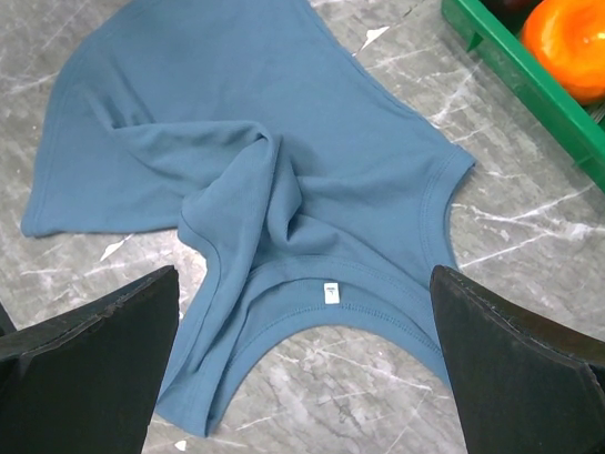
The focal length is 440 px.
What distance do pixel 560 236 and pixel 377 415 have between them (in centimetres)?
20.0

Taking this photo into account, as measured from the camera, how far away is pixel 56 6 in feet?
1.437

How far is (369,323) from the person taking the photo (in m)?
0.345

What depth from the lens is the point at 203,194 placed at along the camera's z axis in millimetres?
351

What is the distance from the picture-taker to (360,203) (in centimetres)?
35.6

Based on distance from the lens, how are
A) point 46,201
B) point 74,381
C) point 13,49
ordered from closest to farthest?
point 74,381 < point 46,201 < point 13,49

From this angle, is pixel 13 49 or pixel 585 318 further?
pixel 13 49

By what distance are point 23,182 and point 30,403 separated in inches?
16.34

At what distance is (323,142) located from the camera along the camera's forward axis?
1.213ft

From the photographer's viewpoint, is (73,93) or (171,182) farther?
(73,93)

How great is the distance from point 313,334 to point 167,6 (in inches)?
13.05

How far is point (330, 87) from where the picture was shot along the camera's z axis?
374mm

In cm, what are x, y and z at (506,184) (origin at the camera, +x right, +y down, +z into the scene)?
(16.4, -3.4, 34.3)

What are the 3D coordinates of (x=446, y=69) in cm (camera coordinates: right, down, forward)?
(12.2, -13.3, 36.2)

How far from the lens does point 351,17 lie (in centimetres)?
38.2

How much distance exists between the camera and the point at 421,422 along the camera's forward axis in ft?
1.097

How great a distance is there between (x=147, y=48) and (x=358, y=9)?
0.651 feet

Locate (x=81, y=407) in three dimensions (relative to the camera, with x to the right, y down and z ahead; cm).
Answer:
(-4.6, 3.7, 9.2)

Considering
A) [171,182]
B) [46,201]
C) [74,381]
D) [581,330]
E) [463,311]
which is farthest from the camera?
[46,201]

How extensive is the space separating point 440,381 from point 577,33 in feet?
0.896

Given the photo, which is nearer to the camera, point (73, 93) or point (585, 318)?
point (585, 318)

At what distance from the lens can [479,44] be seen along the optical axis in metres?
0.345

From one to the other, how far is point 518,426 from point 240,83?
14.25 inches
